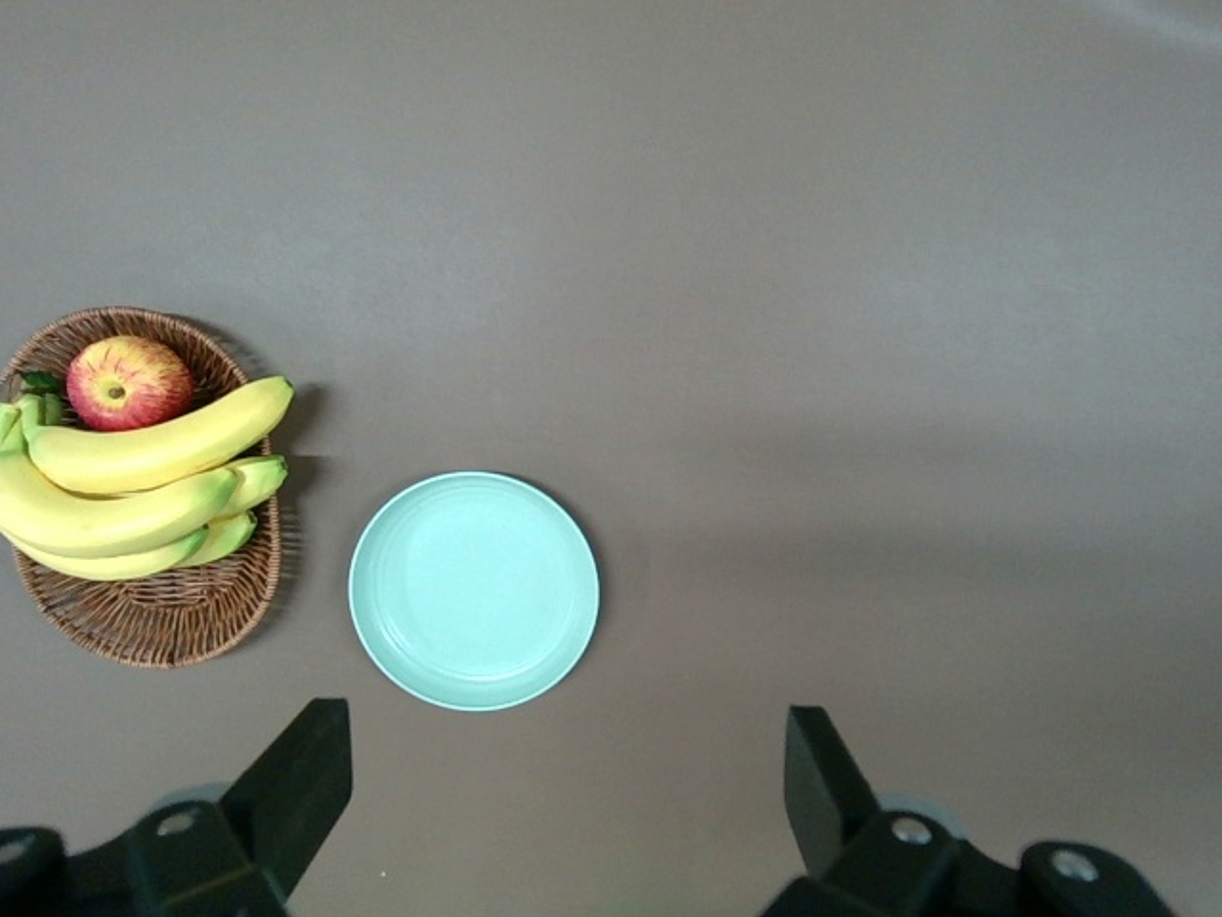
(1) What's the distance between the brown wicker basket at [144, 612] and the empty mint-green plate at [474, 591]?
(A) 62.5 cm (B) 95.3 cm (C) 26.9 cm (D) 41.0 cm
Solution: (C)
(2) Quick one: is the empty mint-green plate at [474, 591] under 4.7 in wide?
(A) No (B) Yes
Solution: (A)
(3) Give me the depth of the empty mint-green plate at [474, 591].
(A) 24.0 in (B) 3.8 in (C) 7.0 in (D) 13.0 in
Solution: (A)
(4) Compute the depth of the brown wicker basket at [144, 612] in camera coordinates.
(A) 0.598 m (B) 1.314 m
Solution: (A)
